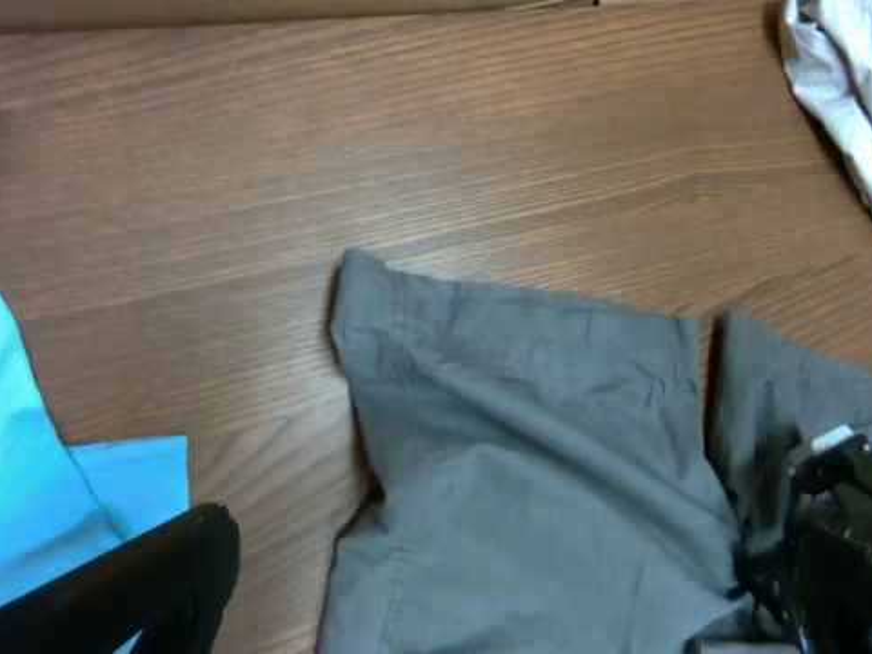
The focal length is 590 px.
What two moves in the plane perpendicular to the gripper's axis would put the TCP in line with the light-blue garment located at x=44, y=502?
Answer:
left by 24.9 cm, then down by 14.4 cm
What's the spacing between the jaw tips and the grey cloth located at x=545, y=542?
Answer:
33.0 cm
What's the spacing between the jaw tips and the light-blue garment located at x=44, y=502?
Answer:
33.0 cm
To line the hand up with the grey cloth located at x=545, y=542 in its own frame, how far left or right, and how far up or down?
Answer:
right by 1.7 cm, then down by 23.8 cm
